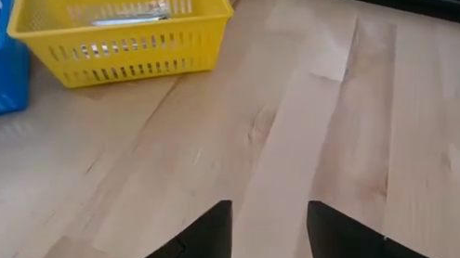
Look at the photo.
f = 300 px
Is the yellow bin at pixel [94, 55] still farther away than 200 millimeters along the line the tool tip is pointing?
A: No
B: Yes
A
State whether the yellow bin appears left or right of the gripper.
A: right
B: left
B
Determine, in the wrist camera frame, whether the TCP must shift up or down to point straight at the yellow bin.
A: down
B: up
B
